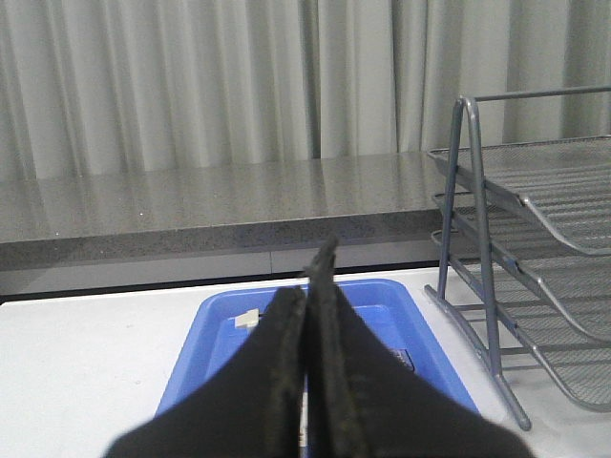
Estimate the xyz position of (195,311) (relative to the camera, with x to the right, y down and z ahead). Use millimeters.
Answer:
(-153, 143, 647)

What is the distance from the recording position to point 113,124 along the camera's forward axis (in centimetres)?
126.4

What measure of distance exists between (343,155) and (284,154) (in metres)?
0.16

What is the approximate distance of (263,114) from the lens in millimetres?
1249

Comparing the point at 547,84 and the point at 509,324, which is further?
the point at 547,84

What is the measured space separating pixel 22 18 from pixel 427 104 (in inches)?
40.96

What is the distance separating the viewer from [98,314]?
0.66 m

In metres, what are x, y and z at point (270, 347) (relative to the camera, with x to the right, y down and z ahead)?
(-0.007, 0.026, 0.086)

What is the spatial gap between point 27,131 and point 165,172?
37.3 centimetres

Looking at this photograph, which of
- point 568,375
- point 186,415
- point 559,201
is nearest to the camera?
point 186,415

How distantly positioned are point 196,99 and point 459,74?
0.70m

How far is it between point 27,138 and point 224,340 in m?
0.99

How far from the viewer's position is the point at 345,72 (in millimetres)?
1248

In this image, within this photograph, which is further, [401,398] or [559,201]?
[559,201]

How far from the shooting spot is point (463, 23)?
4.019ft

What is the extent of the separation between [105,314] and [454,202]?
1.617ft

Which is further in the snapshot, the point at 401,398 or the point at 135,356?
the point at 135,356

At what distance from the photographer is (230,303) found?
611 mm

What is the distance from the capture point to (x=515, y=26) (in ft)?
3.99

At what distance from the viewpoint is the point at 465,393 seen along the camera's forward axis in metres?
0.40

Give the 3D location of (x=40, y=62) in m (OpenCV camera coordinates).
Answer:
(-0.674, -0.369, 1.198)

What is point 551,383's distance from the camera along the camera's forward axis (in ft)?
1.46

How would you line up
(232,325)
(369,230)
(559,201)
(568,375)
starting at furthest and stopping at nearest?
(369,230)
(232,325)
(559,201)
(568,375)
